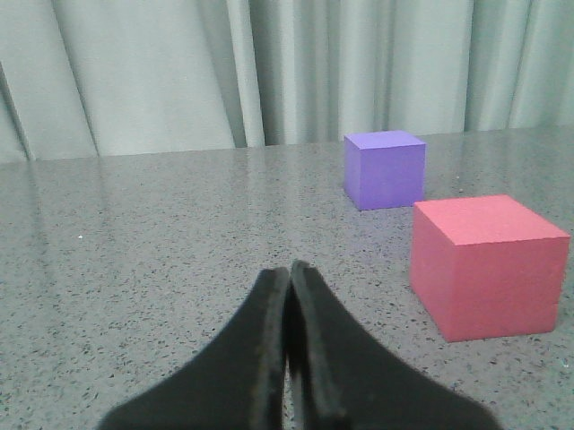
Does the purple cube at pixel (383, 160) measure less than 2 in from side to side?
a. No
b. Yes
a
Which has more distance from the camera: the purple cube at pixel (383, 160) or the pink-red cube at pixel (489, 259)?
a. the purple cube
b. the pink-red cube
a
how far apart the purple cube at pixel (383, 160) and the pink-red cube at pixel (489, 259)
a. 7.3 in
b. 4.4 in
a
